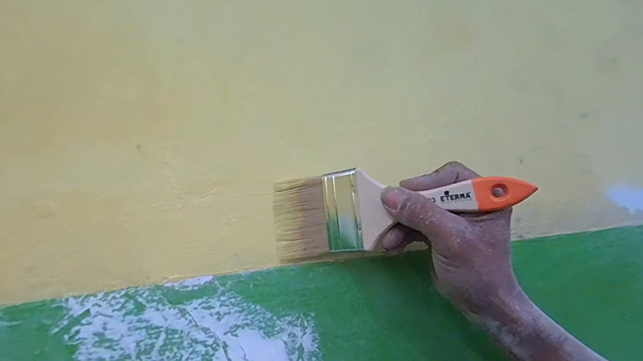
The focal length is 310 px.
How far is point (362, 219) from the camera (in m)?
0.253
